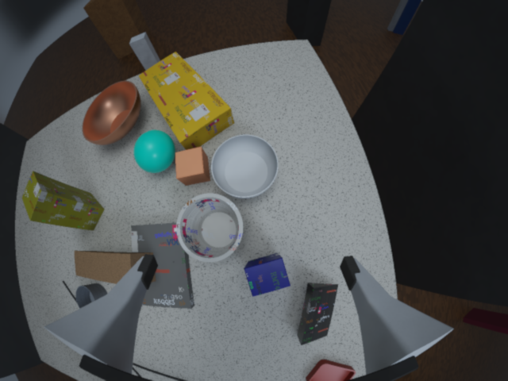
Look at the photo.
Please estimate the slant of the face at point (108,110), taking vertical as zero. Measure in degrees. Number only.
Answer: 40
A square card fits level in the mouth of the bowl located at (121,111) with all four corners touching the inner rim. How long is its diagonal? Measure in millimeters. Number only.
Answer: 130
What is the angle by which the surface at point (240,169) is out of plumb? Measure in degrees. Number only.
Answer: 90
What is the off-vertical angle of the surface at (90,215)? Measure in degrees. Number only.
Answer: 0
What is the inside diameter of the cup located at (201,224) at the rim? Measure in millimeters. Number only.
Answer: 71
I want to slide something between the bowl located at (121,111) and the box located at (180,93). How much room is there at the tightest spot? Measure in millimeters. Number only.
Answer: 14
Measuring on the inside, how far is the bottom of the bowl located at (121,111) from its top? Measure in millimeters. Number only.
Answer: 55
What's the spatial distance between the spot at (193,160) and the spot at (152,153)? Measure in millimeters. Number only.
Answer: 60
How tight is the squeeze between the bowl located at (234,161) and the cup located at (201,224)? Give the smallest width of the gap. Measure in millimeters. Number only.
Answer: 11
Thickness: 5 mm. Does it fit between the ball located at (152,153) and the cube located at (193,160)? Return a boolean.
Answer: true
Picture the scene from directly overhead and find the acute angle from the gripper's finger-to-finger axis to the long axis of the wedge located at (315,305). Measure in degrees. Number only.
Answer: 82
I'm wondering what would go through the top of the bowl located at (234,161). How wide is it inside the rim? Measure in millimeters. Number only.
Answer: 87
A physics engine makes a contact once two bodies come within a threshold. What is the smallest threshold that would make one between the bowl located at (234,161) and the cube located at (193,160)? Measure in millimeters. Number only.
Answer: 11
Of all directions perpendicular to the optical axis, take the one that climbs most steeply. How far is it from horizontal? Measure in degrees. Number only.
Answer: 14
